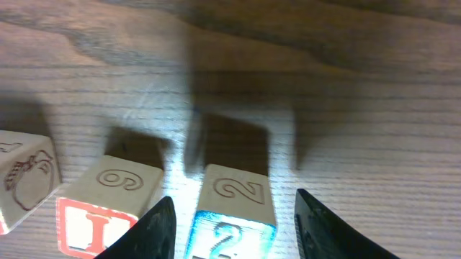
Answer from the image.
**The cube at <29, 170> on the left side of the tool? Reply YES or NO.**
YES

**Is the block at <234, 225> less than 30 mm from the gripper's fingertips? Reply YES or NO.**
YES

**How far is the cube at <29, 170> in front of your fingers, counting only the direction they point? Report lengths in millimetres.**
Around 8 mm forward.

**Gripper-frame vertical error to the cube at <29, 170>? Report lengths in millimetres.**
That's 15 mm up, gripper frame.

